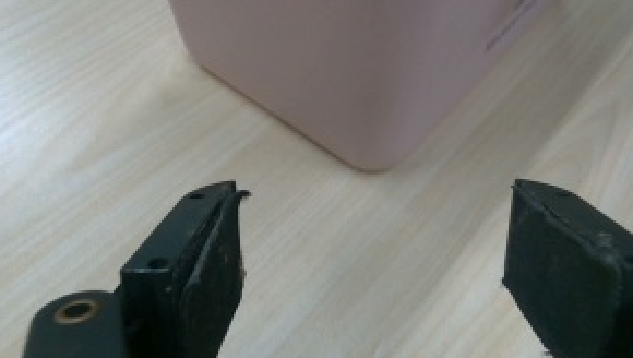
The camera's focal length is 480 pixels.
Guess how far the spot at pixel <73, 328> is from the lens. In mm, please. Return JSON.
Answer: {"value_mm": 65}
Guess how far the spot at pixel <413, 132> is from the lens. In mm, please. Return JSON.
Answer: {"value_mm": 214}
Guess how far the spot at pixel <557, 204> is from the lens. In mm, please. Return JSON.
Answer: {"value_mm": 86}
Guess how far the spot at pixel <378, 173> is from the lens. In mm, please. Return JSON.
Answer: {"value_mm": 228}
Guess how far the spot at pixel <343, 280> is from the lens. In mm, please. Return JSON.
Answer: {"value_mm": 198}
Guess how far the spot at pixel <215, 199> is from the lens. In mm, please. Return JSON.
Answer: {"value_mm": 92}
